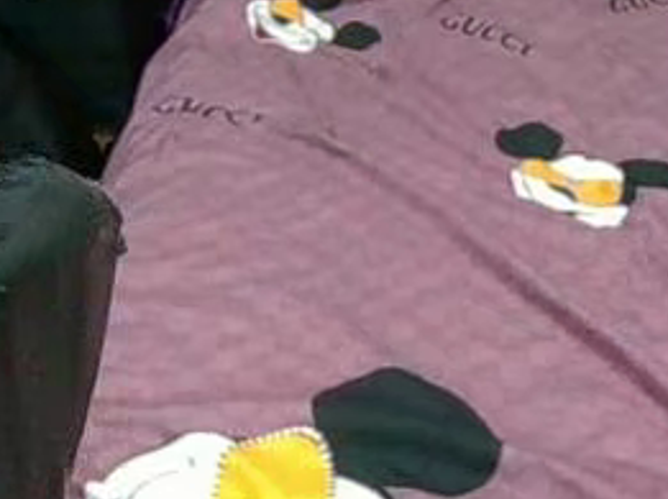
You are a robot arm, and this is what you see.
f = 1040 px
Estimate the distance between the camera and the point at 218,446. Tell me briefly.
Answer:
It's roughly 57.9 cm from the lens.
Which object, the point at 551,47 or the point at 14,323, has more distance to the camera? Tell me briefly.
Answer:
Probably the point at 551,47.
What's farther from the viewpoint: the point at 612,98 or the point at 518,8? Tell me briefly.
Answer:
My answer is the point at 518,8.
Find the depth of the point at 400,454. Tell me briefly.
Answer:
Around 56.4 cm.
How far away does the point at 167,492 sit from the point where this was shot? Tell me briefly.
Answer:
That's 55.5 cm.
